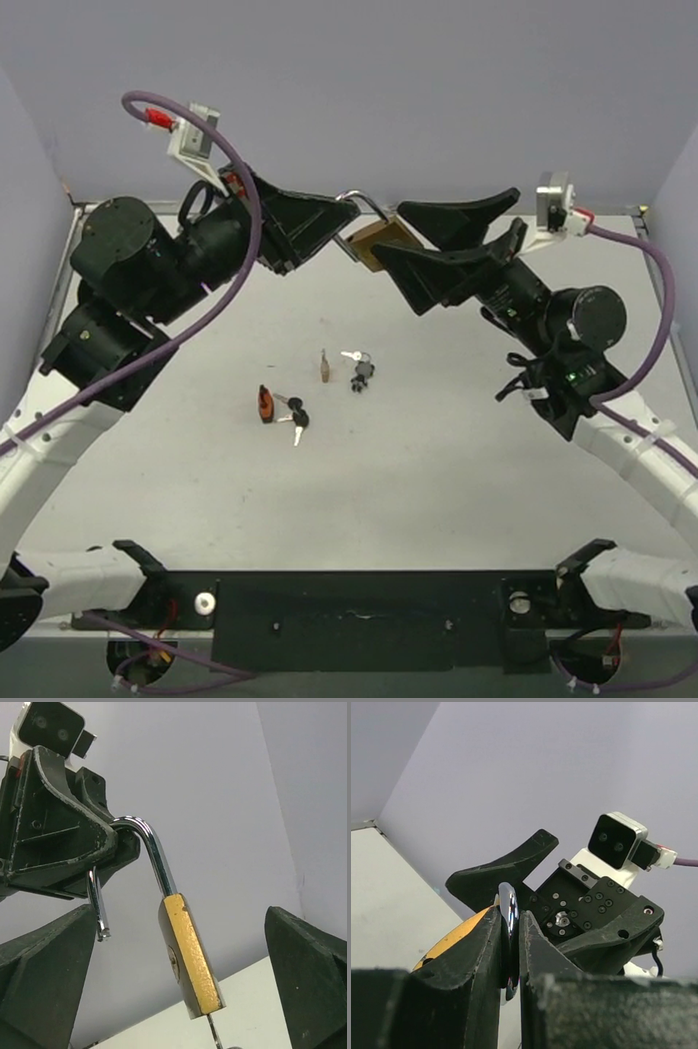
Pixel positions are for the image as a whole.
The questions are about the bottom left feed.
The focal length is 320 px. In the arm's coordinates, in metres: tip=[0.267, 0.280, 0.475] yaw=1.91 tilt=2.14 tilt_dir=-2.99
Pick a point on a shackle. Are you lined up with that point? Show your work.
Shackle: at (153, 857)
Where the gripper would land, going straight down: (180, 913)
Offset right in the picture ~ -0.006 m
Offset up in the picture ~ 0.010 m
Picture right, in the arm's axes = (cos(yaw), sin(yaw)) = (cos(1.91), sin(1.91)) = (-0.333, 0.943)
Picture up, in the arm's axes = (-sin(yaw), cos(yaw)) = (-0.943, -0.333)
Move = offset right * picture right + offset up * picture up = -0.006 * (-0.333, 0.943) + 0.010 * (-0.943, -0.333) = (-0.007, -0.009) m
New position = tip + move = (0.267, 0.280) + (-0.007, -0.009) = (0.260, 0.271) m
Distance to move = sqrt((-0.007)**2 + (-0.009)**2) = 0.011 m
Lined up (within 0.02 m)? 0.011 < 0.02, so yes
